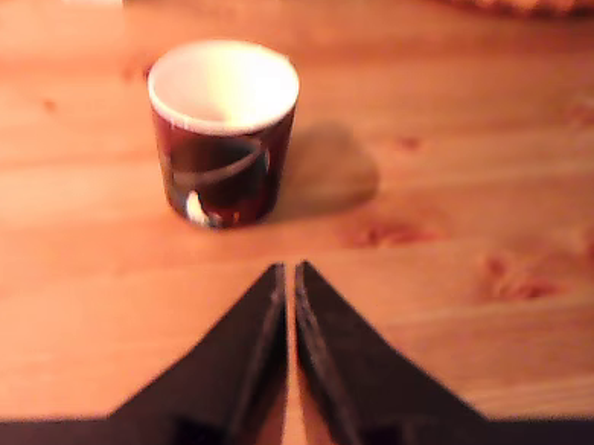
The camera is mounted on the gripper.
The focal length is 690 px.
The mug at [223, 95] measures 71 mm across.
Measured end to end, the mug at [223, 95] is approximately 109 mm.
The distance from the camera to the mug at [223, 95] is 416 mm.
